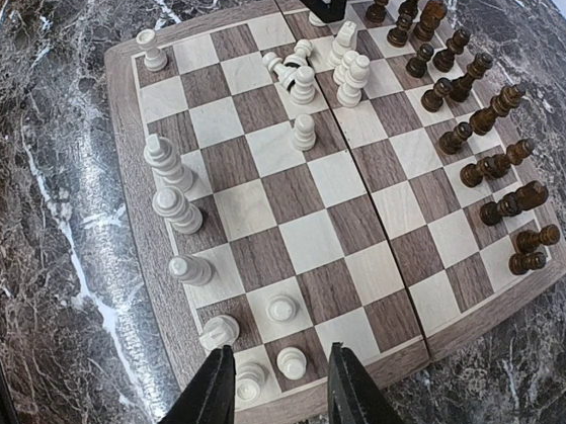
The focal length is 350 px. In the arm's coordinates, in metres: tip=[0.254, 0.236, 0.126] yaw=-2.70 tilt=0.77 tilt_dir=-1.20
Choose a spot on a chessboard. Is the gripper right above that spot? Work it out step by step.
Chessboard: at (360, 227)
Spot straight below the gripper: (271, 333)
Error right in the image ≈ 0.052 m
Error up in the image ≈ 0.061 m
Image right, in the arm's axes = (cos(yaw), sin(yaw)) = (cos(-2.70), sin(-2.70)) = (-0.904, -0.427)
Image up, in the arm's axes = (-sin(yaw), cos(yaw)) = (0.427, -0.904)
Move = error right × image right + error up × image up = 0.052 × (-0.904, -0.427) + 0.061 × (0.427, -0.904) = (-0.021, -0.077) m
New position = tip + move = (0.254, 0.236) + (-0.021, -0.077) = (0.233, 0.159) m
Distance to move = √((-0.021)² + (-0.077)²) = 0.080 m
Lined up (within 0.02 m)? 0.080 ≥ 0.02, so no
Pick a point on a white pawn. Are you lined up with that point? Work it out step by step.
White pawn: at (155, 60)
Spot straight below the gripper: (271, 333)
Error right in the image ≈ -0.083 m
Error up in the image ≈ 0.174 m
Image right, in the arm's axes = (cos(yaw), sin(yaw)) = (cos(-2.70), sin(-2.70)) = (-0.904, -0.427)
Image up, in the arm's axes = (-sin(yaw), cos(yaw)) = (0.427, -0.904)
Move = error right × image right + error up × image up = -0.083 × (-0.904, -0.427) + 0.174 × (0.427, -0.904) = (0.149, -0.122) m
New position = tip + move = (0.254, 0.236) + (0.149, -0.122) = (0.403, 0.114) m
Distance to move = √(0.149² + (-0.122)²) = 0.193 m
Lined up (within 0.02 m)? 0.193 ≥ 0.02, so no
